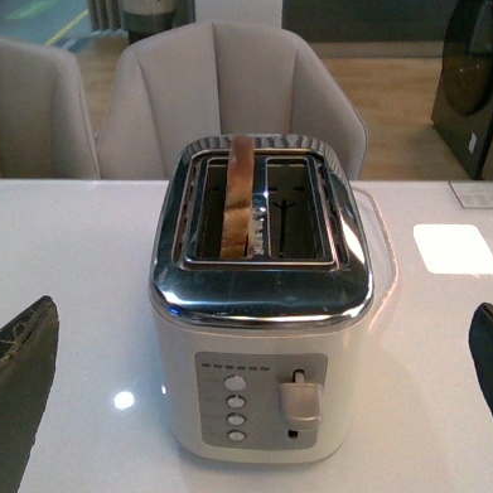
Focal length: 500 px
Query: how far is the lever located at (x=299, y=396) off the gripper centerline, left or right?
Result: 4.2 centimeters to the right.
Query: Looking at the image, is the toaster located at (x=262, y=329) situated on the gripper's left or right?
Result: Right.
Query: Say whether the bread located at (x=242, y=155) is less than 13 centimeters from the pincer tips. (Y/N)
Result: N.
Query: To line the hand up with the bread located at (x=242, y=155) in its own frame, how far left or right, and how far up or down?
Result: 0.7 centimeters to the right, 9.5 centimeters down.
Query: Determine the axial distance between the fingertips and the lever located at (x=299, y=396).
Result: 14.6 centimeters.
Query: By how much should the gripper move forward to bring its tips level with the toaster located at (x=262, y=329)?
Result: 15.0 centimeters.
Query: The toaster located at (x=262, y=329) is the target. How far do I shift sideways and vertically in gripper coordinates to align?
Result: 1.6 centimeters to the right, 14.7 centimeters down.
